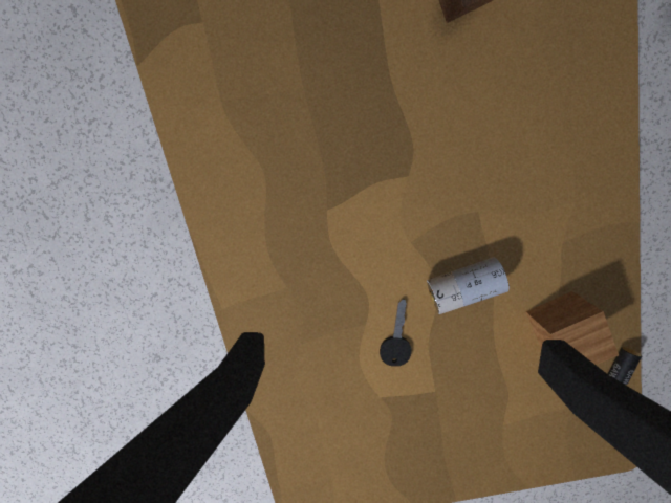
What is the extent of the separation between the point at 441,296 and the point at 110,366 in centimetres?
25.9

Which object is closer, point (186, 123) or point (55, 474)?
point (186, 123)

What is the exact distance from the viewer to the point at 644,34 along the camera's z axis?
0.264 metres

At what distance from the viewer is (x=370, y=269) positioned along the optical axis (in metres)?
0.304

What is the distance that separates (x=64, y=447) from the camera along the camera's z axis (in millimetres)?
345

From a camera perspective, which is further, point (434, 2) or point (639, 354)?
point (639, 354)

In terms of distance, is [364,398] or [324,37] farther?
[364,398]

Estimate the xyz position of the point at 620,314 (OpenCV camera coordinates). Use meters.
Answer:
(0.218, 0.049, 0.317)

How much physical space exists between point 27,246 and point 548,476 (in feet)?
1.493

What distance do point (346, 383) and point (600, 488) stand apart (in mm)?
249

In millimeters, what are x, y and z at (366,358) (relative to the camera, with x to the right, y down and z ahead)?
(24, 84, 324)

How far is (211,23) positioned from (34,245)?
200 millimetres

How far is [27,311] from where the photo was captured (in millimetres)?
311

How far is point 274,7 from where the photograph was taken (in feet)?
0.841

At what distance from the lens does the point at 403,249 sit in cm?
30.0

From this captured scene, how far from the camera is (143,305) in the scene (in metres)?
0.311

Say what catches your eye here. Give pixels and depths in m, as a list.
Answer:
- key (396, 342): 0.316 m
- battery (468, 285): 0.282 m
- block (575, 326): 0.278 m

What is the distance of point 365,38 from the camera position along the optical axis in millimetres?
262
